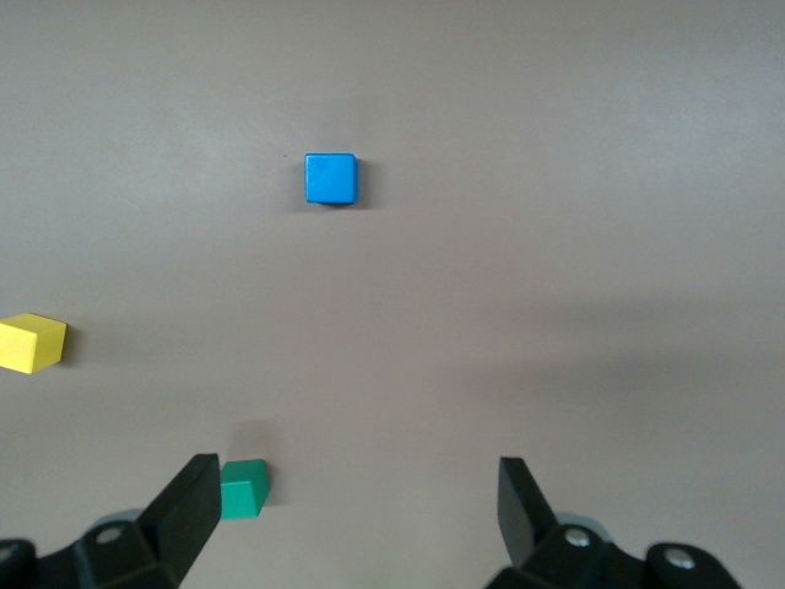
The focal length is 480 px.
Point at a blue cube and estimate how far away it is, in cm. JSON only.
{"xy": [330, 178], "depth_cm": 47.9}
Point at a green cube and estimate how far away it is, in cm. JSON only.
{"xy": [243, 488], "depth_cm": 54.7}
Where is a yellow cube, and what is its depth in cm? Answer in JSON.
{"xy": [31, 342], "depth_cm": 51.6}
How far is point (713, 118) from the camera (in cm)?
51.2
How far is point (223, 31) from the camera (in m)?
0.505
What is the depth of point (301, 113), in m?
0.518
